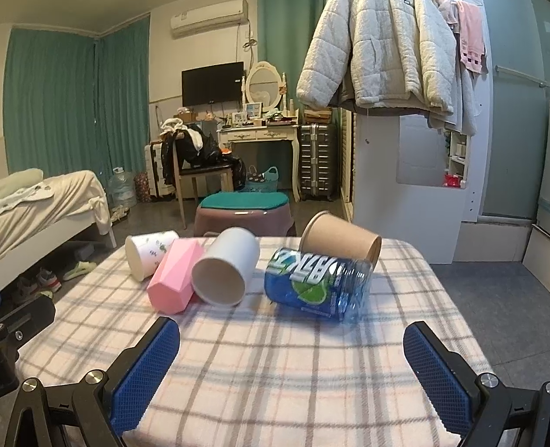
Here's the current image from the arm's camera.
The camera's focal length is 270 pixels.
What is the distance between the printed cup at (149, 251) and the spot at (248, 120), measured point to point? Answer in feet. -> 7.6
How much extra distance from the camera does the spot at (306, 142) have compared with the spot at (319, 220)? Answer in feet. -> 6.3
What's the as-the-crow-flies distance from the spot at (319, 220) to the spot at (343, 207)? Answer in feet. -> 6.1
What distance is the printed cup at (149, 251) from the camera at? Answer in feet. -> 1.2
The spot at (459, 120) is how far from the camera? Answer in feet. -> 3.1
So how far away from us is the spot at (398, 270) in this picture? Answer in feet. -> 1.2
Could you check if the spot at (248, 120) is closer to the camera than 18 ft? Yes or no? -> Yes
